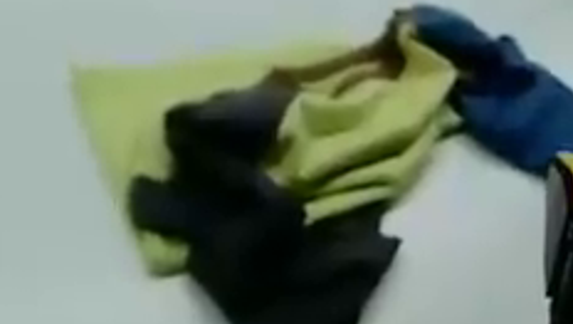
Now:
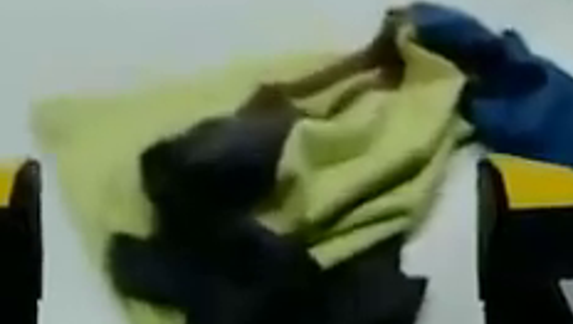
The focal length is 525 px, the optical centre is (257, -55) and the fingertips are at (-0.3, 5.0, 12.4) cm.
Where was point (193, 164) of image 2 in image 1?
[206, 120]
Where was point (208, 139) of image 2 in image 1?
[222, 104]
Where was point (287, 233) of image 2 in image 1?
[283, 187]
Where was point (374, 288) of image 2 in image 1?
[350, 241]
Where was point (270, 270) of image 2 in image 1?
[264, 217]
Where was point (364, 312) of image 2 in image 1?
[340, 258]
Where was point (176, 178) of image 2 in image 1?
[192, 133]
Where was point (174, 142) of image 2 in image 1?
[193, 105]
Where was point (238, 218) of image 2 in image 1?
[241, 170]
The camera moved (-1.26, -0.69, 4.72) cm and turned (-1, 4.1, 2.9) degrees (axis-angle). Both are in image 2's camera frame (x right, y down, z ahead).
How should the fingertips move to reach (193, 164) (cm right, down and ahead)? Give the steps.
Match in image 1: (206, 120)
Lens distortion: too large to triangulate
Depth by eye ≈ 21.5 cm
Right of the camera ≈ -2.8 cm
Down from the camera ≈ 9.6 cm
Offset = (right, down, depth) - fingertips = (-2.8, 9.6, 21.5) - (-0.3, 5.0, 12.4) = (-2.5, 4.6, 9.1) cm
Is that point where the fingertips would close? no
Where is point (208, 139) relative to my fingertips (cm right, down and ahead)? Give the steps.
Match in image 1: (222, 104)
Lens distortion: too large to triangulate
Depth by eye ≈ 23.8 cm
Right of the camera ≈ -2.3 cm
Down from the camera ≈ 9.3 cm
Offset = (right, down, depth) - fingertips = (-2.3, 9.3, 23.8) - (-0.3, 5.0, 12.4) = (-2.0, 4.3, 11.4) cm
Is that point where the fingertips would close? no
